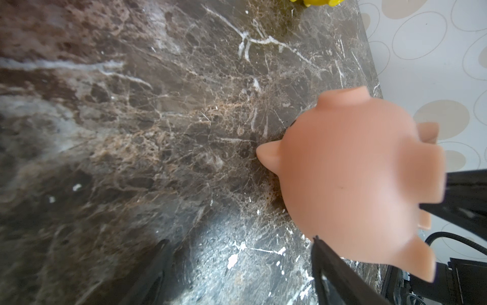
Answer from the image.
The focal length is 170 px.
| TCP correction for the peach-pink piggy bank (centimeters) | right 7; up 4 |
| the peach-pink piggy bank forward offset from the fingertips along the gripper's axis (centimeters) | 2 |
